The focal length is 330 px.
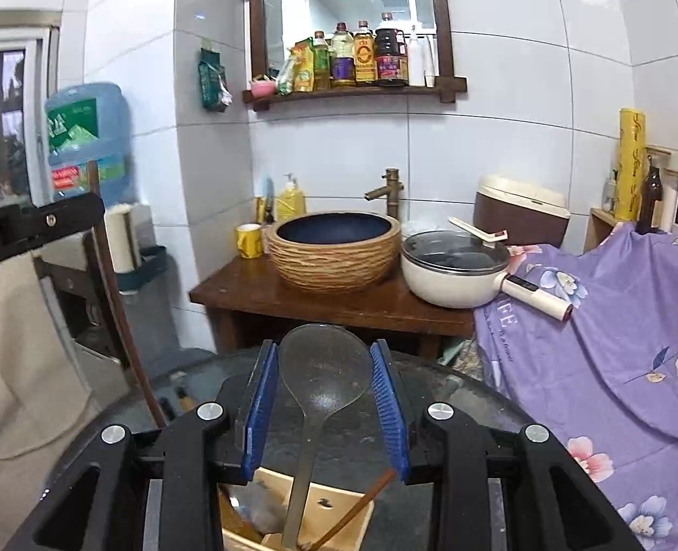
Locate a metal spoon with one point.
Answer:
(320, 374)

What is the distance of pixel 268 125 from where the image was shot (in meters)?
1.127

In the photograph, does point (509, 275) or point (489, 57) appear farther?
point (489, 57)

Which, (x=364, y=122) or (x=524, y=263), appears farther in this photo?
(x=364, y=122)

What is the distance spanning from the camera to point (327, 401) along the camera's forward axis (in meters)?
0.121

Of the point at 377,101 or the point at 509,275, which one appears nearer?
the point at 509,275

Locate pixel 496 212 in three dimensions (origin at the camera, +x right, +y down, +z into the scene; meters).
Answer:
(0.437, -0.169, 0.831)

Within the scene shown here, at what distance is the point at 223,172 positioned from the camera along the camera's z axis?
1.037 meters

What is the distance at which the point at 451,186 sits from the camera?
3.455 feet

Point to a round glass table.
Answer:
(471, 393)

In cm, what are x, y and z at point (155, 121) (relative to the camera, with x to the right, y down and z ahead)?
(-53.7, -45.3, 78.9)

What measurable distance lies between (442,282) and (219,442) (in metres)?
0.703

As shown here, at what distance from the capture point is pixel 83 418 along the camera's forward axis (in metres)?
0.937

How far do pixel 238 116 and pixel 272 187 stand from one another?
0.991 feet

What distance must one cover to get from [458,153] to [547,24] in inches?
24.37

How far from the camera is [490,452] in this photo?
0.067 metres

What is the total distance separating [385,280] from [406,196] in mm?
349

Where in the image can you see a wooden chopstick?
(350, 513)

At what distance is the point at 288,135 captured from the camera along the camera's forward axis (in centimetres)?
112.4

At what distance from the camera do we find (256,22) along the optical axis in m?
0.933
